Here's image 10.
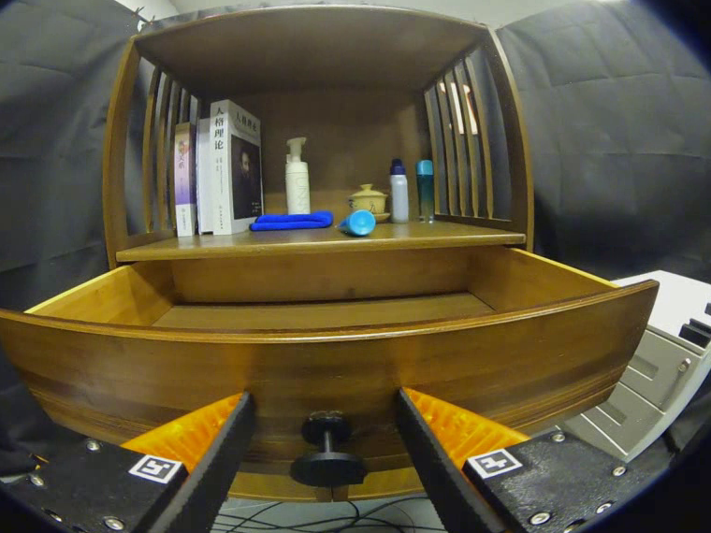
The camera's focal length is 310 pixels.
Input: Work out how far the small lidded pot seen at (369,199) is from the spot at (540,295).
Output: roughly 355 mm
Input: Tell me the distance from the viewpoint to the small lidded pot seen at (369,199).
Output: roughly 548 mm
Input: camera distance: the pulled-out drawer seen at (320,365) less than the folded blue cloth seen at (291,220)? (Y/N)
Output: Y
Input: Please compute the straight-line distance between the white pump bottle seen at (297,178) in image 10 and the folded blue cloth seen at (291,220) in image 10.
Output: roughly 102 mm
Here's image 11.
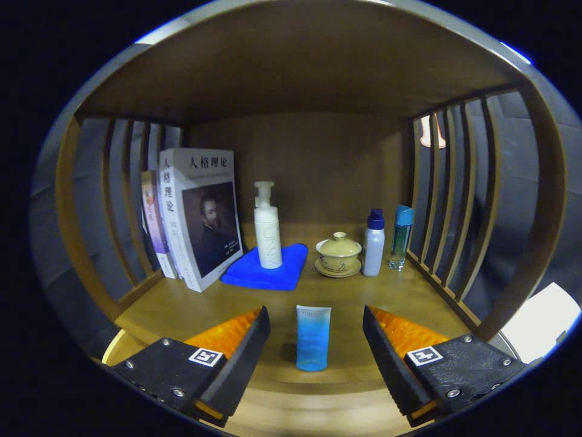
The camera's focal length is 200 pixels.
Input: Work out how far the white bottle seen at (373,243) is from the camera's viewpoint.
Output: roughly 309 mm
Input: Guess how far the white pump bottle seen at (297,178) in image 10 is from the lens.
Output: roughly 542 mm
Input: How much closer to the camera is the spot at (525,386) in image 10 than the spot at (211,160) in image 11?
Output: 162 mm
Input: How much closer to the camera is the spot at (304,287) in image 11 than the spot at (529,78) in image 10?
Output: 620 mm
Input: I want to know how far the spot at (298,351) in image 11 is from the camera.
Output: roughly 158 mm
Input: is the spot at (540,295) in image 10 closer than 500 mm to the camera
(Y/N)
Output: Y
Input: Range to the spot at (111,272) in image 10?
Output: roughly 273 mm
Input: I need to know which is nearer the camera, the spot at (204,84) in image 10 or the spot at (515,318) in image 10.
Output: the spot at (515,318) in image 10
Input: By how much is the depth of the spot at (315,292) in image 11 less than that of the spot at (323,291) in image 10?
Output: 159 mm
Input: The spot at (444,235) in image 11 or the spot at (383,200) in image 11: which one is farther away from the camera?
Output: the spot at (383,200) in image 11
